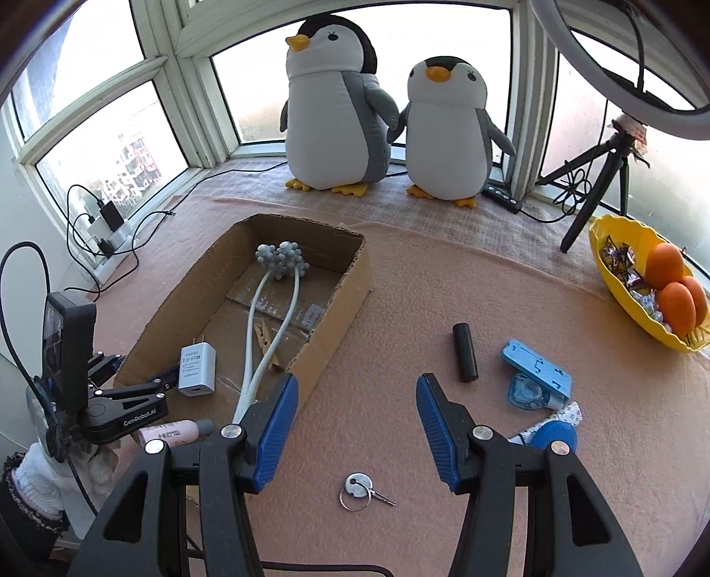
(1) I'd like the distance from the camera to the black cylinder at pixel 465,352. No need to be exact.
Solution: ~9 in.
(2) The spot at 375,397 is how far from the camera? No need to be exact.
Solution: ~9 in.
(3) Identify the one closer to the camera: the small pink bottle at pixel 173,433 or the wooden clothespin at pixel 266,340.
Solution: The small pink bottle.
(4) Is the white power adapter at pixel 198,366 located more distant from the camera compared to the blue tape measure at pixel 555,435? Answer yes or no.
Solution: Yes.
